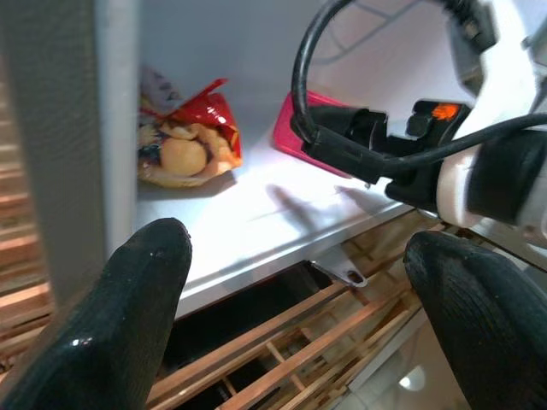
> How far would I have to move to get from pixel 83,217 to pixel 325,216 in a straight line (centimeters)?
20.9 centimeters
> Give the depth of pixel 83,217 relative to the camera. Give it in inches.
I'd estimate 4.8 inches.
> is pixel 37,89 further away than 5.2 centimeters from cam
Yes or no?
yes
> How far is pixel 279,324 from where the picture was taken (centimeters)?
Its depth is about 24.6 centimeters.
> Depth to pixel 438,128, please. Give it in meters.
About 0.180 meters.
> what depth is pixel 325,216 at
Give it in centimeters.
30.0 centimeters.
